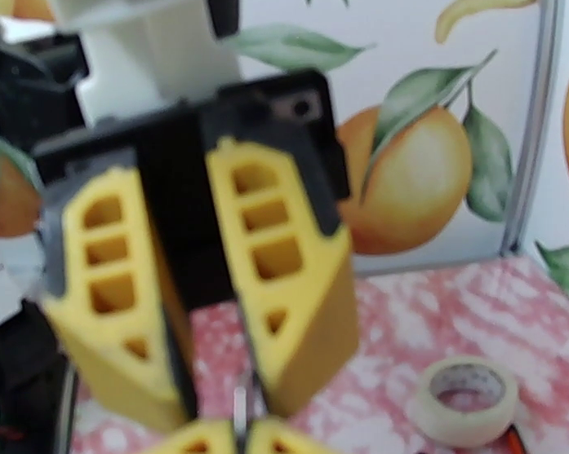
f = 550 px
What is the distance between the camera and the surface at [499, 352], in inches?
25.6
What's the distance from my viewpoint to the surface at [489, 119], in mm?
826
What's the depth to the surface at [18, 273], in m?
0.771
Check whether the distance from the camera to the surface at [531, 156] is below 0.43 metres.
No
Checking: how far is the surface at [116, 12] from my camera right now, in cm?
12.1
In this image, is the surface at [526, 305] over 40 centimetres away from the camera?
Yes
